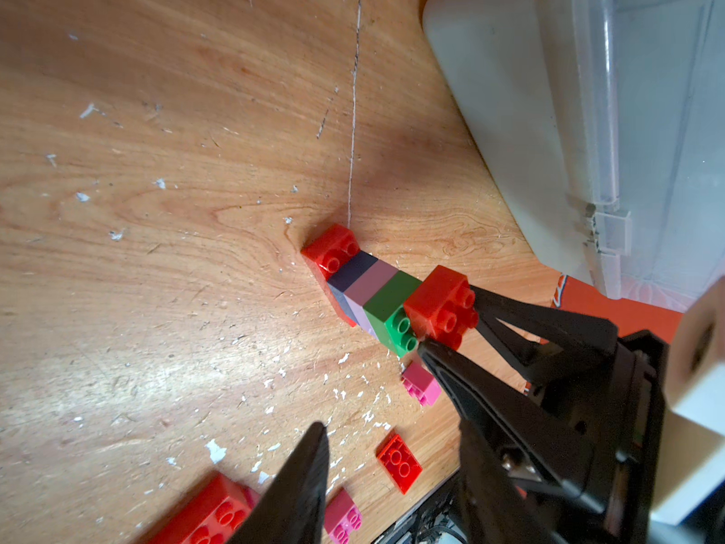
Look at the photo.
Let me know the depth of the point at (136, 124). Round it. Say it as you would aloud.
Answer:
thirteen centimetres
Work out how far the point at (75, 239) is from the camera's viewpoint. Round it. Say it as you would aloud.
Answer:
fourteen centimetres
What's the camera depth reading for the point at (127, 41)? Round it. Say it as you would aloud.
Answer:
twelve centimetres
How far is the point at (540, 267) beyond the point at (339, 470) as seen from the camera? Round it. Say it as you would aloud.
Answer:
nineteen centimetres
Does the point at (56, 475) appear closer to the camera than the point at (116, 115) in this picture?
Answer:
no
